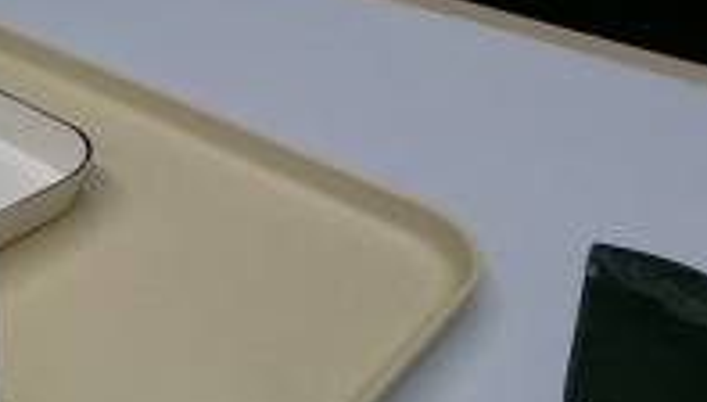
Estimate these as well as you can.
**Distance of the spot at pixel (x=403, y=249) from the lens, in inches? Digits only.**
11.1

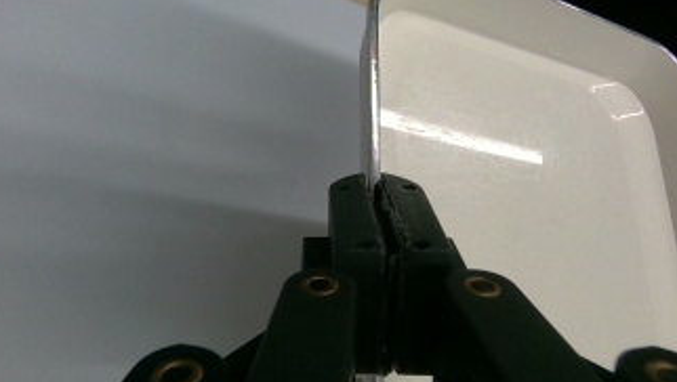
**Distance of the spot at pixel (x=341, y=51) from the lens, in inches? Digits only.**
10.9

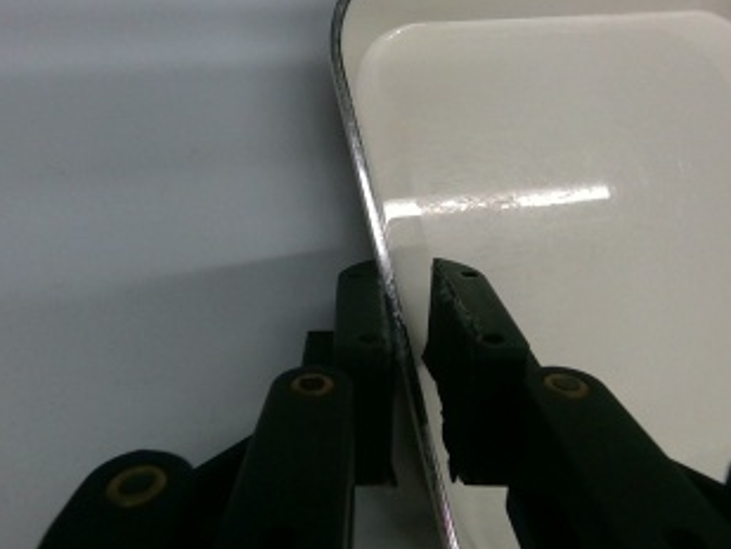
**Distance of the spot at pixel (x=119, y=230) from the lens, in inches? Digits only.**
4.3

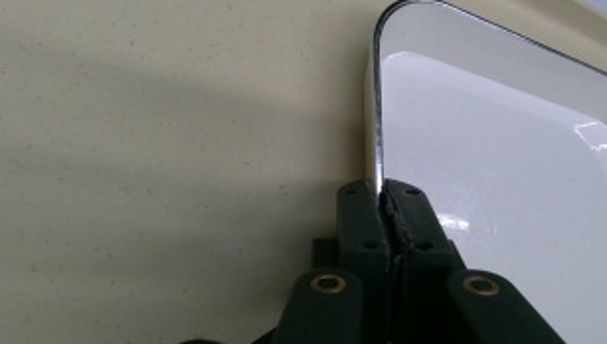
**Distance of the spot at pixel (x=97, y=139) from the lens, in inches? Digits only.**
4.0

